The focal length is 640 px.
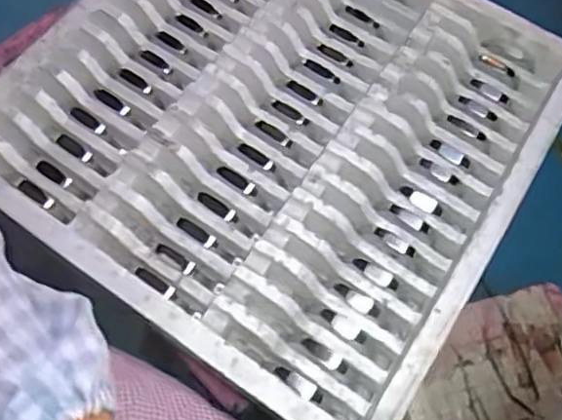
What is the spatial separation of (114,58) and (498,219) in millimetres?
472

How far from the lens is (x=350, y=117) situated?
0.73m

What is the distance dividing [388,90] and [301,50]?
0.409ft

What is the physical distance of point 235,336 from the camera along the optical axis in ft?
2.14

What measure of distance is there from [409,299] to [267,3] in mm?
397

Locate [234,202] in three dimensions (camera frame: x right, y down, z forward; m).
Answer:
(-0.051, -0.009, 0.706)

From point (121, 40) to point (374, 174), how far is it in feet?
1.11

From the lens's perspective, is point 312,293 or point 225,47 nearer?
point 312,293

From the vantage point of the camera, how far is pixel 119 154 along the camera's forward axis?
72.1cm

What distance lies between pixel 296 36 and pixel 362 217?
0.809 feet

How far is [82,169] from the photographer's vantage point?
704mm

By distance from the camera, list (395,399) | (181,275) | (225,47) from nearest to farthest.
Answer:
1. (395,399)
2. (181,275)
3. (225,47)

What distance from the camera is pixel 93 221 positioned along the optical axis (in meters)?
0.67

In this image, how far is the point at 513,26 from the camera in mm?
792

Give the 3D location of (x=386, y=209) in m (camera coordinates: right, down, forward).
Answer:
(0.116, -0.002, 0.712)

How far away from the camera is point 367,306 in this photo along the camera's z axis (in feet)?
2.21

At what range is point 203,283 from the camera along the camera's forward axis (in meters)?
0.68

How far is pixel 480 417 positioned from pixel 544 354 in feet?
0.44

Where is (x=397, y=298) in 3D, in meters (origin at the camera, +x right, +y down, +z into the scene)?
(0.120, 0.090, 0.677)

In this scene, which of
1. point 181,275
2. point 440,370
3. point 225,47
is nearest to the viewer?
point 181,275

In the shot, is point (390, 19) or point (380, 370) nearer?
point (380, 370)

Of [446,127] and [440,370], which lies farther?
[440,370]

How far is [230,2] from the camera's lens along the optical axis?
2.644ft
